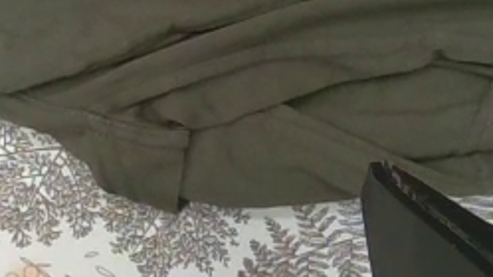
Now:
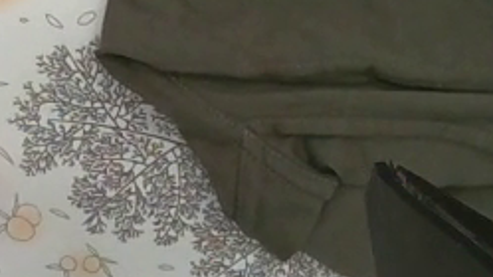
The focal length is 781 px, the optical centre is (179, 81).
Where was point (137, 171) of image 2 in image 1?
[38, 182]
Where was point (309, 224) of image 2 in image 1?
[177, 174]
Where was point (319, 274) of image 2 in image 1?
[221, 215]
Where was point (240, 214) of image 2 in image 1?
[114, 186]
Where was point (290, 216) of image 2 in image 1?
[157, 173]
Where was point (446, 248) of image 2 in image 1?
on the gripper
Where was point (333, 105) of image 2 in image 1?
[153, 68]
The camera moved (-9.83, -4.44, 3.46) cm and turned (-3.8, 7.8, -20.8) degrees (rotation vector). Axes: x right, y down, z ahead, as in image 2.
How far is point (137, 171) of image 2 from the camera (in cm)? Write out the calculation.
Same point in image 1: (38, 182)
Lens distortion: small
Without the rotation = (38, 182) rotated by (3.8, -7.8, 20.8) degrees = (-91, 56)
Disparity in x = -91 - 137 = -228 px
Pixels from centre = -91 - 179 = -270 px
Depth = (focal length · move right - pixels from centre · move ahead) / disparity = (781 · (-9.83) - (-270) · 3.46) / (-228) = (-7677.23 - (-934.2)) / (-228) = -6743.03 / (-228) = 29.6 cm
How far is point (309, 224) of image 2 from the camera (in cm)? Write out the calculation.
Same point in image 1: (177, 174)
Lens distortion: small
Without the rotation = (177, 174) rotated by (3.8, -7.8, 20.8) degrees = (49, 98)
Disparity in x = 49 - 309 = -260 px
Pixels from centre = 49 - 179 = -130 px
Depth = (focal length · move right - pixels from centre · move ahead) / disparity = (781 · (-9.83) - (-130) · 3.46) / (-260) = (-7677.23 - (-449.8)) / (-260) = -7227.43 / (-260) = 27.8 cm
